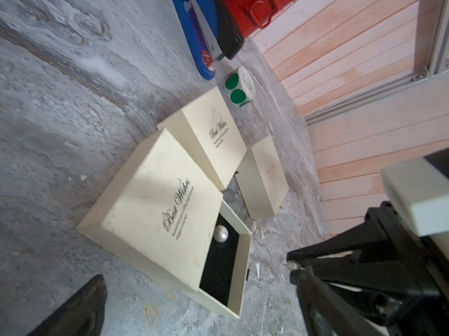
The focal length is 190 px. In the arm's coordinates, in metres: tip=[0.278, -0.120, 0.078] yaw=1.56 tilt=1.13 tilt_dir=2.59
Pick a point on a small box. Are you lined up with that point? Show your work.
Small box: pixel (202, 125)
Where the gripper would land if lowered vertically: (150, 276)
Offset right in the image ~ 0.029 m
Offset up in the image ~ 0.113 m
Image right, in the arm's axes = (cos(yaw), sin(yaw)) = (cos(1.56), sin(1.56)) = (0.011, 1.000)
Image up, in the arm's axes = (-sin(yaw), cos(yaw)) = (-1.000, 0.011)
Move = offset right * image right + offset up * image up = 0.029 * (0.011, 1.000) + 0.113 * (-1.000, 0.011) = (-0.113, 0.030) m
Goal = tip + move = (0.278, -0.120) + (-0.113, 0.030) = (0.165, -0.090) m
Length of the move = sqrt((-0.113)**2 + 0.030**2) = 0.117 m
Lined up (within 0.02 m)? 0.117 >= 0.02, so no
